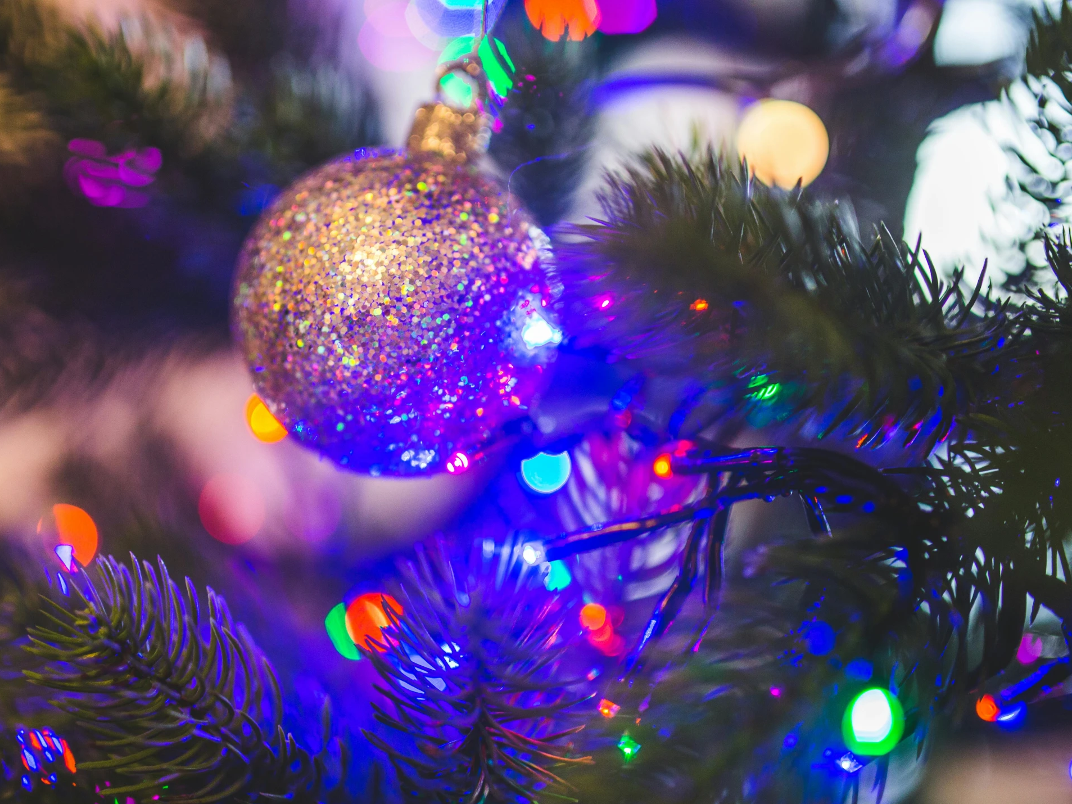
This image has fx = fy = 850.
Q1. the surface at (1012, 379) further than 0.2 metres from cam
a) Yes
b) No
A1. b

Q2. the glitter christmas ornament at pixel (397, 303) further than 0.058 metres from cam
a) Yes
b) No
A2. a

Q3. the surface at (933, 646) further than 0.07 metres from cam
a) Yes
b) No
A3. a

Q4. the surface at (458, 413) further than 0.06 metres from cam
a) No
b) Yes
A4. b

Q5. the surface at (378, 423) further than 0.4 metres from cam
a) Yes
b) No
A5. b

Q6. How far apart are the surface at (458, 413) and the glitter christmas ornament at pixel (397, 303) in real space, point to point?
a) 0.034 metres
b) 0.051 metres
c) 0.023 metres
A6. c

